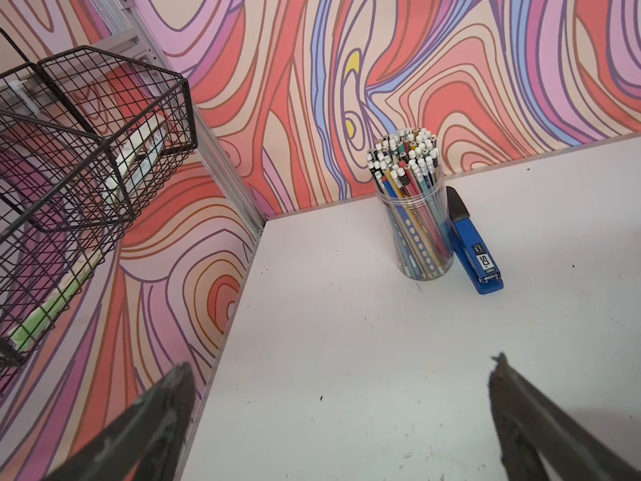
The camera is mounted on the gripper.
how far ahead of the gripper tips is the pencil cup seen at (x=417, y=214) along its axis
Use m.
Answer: 0.253 meters
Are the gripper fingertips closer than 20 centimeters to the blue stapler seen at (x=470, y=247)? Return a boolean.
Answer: false
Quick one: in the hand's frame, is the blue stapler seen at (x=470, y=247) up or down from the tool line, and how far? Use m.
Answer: 0.131 meters down
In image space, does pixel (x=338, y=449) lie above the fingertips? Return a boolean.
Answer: false
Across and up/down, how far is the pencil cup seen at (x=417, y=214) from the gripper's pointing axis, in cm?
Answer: 9.5 centimeters to the right and 7.6 centimeters down
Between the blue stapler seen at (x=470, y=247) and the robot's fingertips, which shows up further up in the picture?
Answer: the blue stapler seen at (x=470, y=247)
